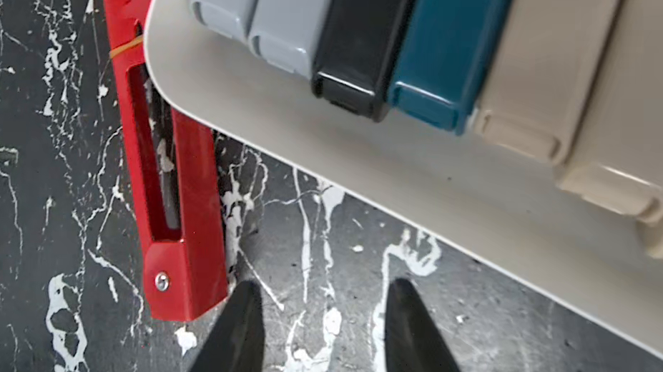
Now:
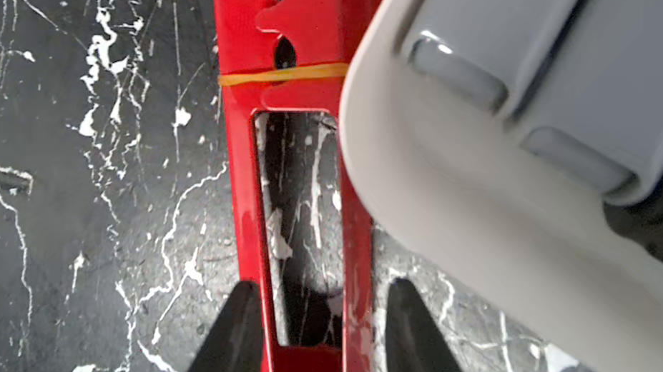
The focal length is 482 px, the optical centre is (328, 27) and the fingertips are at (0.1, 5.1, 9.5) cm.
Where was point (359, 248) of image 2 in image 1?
[191, 140]
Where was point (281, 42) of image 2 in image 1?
[139, 24]
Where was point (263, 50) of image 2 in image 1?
[127, 30]
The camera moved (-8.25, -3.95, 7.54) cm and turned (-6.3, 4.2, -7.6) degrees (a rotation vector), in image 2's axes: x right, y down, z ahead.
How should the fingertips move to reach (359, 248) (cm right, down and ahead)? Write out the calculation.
Match in image 1: (191, 140)
Lens distortion: small
Corrected for the turn = (191, 140) rotated by (6.3, -4.2, 7.6) degrees = (144, 66)
Disparity in x = 144 - 359 = -215 px
Pixels from centre = 144 - 328 = -184 px
Depth = (focal length * move right - pixels from centre * move ahead) / disparity = (482 * (-8.25) - (-184) * 7.54) / (-215) = (-3976.5 - (-1387.36)) / (-215) = -2589.14 / (-215) = 12.0 cm
Right of the camera ≈ 0.8 cm
Down from the camera ≈ 5.1 cm
From the fingertips = (right, down, depth) - fingertips = (0.8, 5.1, 12.0) - (0.1, 5.1, 9.5) = (0.7, 0.0, 2.5) cm
Between the fingers? no
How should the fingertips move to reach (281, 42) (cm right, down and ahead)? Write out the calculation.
Match in image 1: (139, 24)
Lens distortion: small
Corrected for the turn = (139, 24) rotated by (6.3, -4.2, 7.6) degrees = (101, -59)
Disparity in x = 101 - 281 = -180 px
Pixels from centre = 101 - 328 = -227 px
Depth = (focal length * move right - pixels from centre * move ahead) / disparity = (482 * (-8.25) - (-227) * 7.54) / (-180) = (-3976.5 - (-1711.58)) / (-180) = -2264.92 / (-180) = 12.6 cm
Right of the camera = (x - centre x) * depth / focal length = (281 - 328) * 12.6 / 482 = -1.2 cm
Down from the camera = (y - centre y) * depth / focal length = (42 - 27) * 12.6 / 482 = 0.4 cm
From the fingertips = (right, down, depth) - fingertips = (-1.2, 0.4, 12.6) - (0.1, 5.1, 9.5) = (-1.3, -4.7, 3.1) cm
Between the fingers? no
